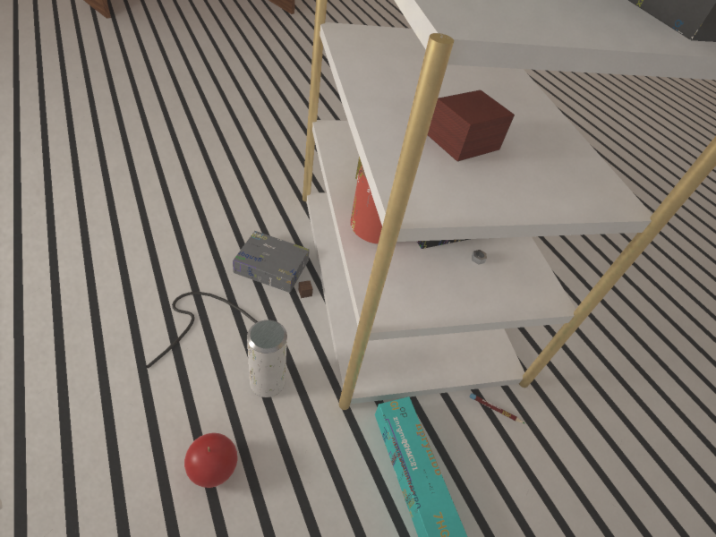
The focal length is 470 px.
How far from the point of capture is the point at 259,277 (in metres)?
0.841

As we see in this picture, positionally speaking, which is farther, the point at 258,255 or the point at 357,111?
the point at 258,255

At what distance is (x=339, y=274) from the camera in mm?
870

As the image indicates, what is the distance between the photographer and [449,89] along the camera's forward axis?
660 millimetres

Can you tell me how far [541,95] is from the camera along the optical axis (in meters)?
0.689

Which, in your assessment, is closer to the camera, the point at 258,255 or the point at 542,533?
the point at 542,533

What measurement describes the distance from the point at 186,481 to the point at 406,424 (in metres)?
0.306

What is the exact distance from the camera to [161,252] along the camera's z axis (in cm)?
86.6

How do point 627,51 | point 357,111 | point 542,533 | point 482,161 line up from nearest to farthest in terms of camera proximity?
point 627,51, point 482,161, point 357,111, point 542,533

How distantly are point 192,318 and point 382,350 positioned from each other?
12.61 inches

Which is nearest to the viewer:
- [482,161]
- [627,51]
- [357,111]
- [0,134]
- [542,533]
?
[627,51]

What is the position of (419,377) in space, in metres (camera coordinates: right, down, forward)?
(0.098, 0.175, 0.747)

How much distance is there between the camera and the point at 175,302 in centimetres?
79.3

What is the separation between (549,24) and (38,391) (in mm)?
768

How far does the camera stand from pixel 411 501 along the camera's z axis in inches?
24.11

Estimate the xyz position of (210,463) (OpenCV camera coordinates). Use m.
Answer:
(-0.182, 0.241, 0.576)

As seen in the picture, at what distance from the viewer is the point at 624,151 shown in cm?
137.6

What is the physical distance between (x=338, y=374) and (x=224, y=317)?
8.64 inches

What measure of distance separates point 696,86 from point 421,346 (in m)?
1.790

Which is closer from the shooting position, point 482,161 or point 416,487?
point 482,161

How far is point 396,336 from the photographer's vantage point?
1.952ft

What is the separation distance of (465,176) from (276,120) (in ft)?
2.720

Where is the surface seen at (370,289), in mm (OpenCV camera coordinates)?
(14, 23, 501)
